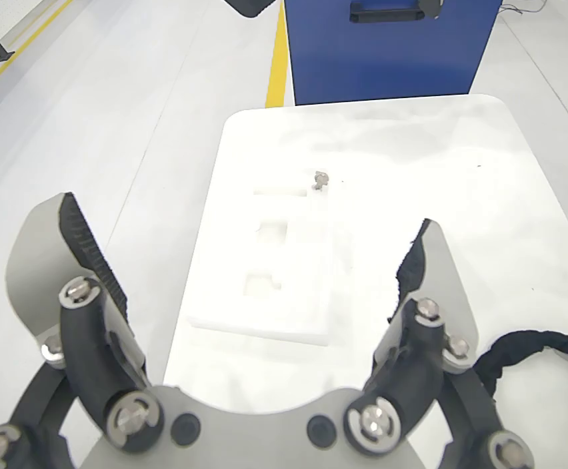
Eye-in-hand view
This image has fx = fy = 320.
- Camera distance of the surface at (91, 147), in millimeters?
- 1668 millimeters
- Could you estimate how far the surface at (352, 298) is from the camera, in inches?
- 19 inches
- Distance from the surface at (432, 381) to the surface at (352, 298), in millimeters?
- 413 millimeters
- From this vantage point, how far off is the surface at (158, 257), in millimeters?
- 1259 millimeters
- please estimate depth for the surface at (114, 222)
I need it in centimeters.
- 137 centimeters
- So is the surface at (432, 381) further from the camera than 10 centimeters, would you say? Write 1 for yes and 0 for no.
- 0
